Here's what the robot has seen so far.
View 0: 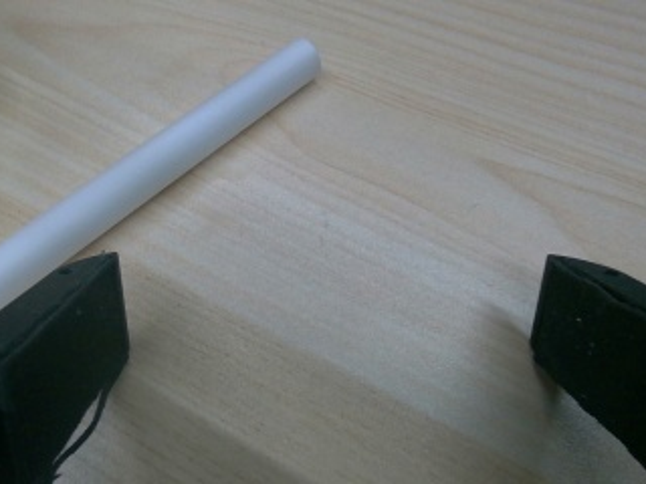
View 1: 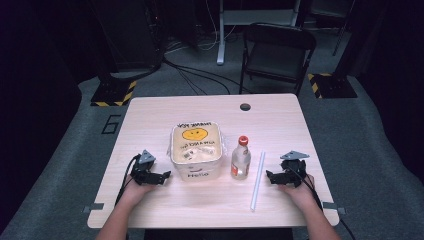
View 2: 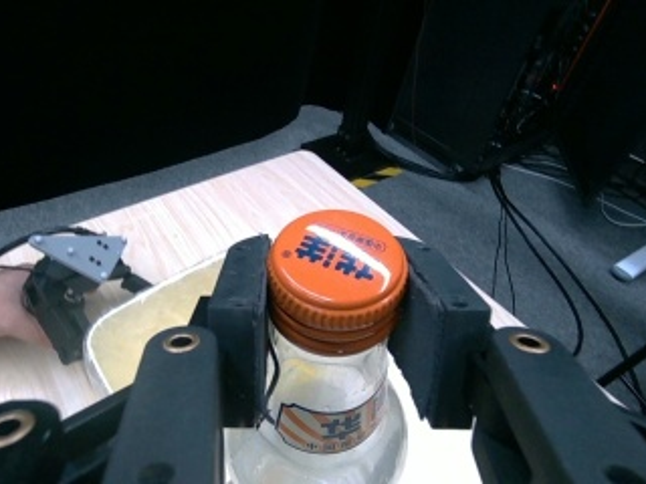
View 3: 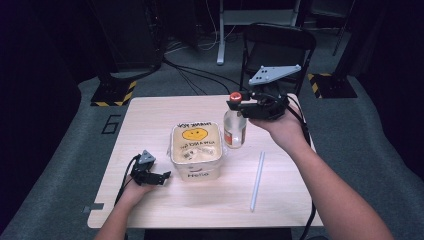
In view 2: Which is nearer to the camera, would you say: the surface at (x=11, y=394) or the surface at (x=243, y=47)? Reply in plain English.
I'd say the surface at (x=11, y=394).
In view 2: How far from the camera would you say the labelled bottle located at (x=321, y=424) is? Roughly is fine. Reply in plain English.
It's about 4 inches away.
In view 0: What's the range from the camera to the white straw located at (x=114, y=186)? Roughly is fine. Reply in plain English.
It's 4 inches away.
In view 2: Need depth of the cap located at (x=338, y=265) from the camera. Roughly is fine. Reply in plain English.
The depth is 3 inches.
